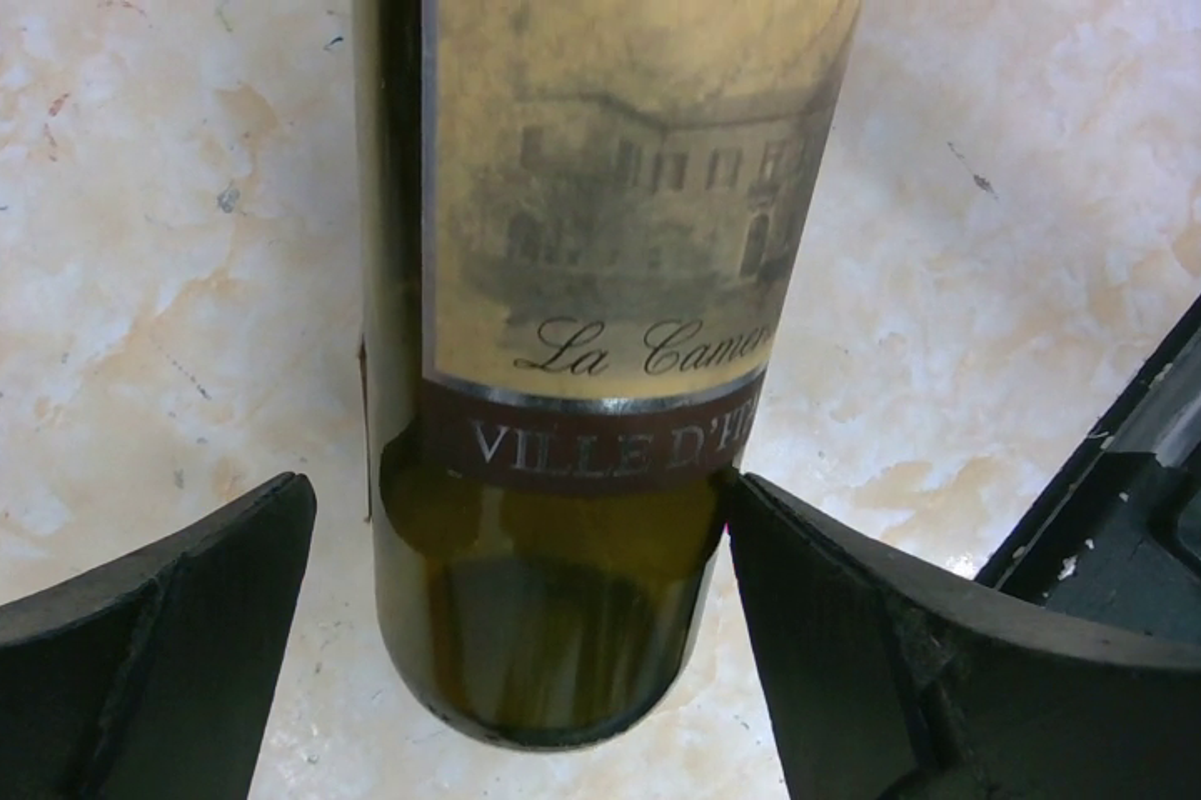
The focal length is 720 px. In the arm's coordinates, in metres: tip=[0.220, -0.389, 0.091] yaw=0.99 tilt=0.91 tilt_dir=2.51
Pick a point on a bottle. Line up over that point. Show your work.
Bottle: pixel (591, 132)
Where the gripper would land: (517, 493)
Error right in the picture ~ 0.006 m
Error up in the picture ~ 0.048 m
Picture right, in the arm's axes = (cos(yaw), sin(yaw)) = (cos(0.99), sin(0.99)) = (0.549, 0.836)
Picture up, in the arm's axes = (-sin(yaw), cos(yaw)) = (-0.836, 0.549)
Move = error right * picture right + error up * picture up = 0.006 * (0.549, 0.836) + 0.048 * (-0.836, 0.549) = (-0.037, 0.031) m
Target = tip + move = (0.220, -0.389) + (-0.037, 0.031) = (0.183, -0.358) m
Length of the move = sqrt((-0.037)**2 + 0.031**2) = 0.048 m
Lined up to begin with (within 0.02 m)? 0.048 >= 0.02, so no
